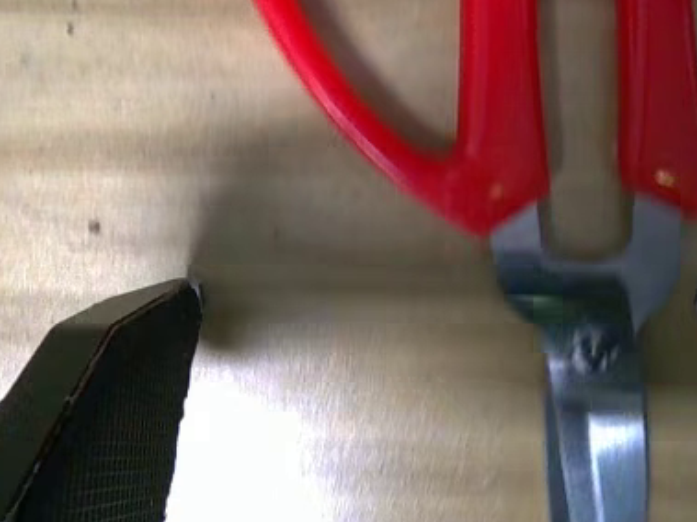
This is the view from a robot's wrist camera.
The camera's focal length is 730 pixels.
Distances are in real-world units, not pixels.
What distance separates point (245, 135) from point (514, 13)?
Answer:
Around 4.0 cm, point to point.
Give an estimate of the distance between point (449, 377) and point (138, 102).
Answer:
My estimate is 5.9 cm.
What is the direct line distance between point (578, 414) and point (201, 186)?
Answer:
I'd say 6.2 cm.
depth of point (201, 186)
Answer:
Somewhere near 10.3 cm.
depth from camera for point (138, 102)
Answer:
That's 10.1 cm.
